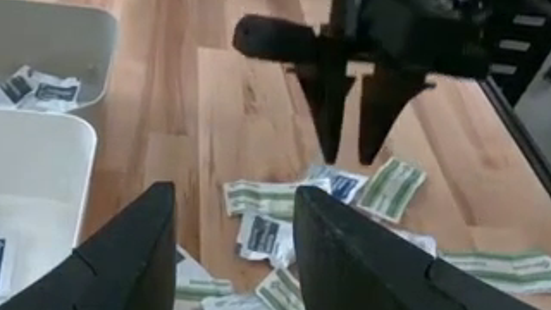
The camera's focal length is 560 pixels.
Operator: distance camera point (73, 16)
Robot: 0.456 m
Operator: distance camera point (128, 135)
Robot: 0.470 m
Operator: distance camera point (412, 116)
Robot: 0.577 m
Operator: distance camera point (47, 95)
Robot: 0.456 m
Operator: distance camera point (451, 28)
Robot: 0.355 m
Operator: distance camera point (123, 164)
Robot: 0.444 m
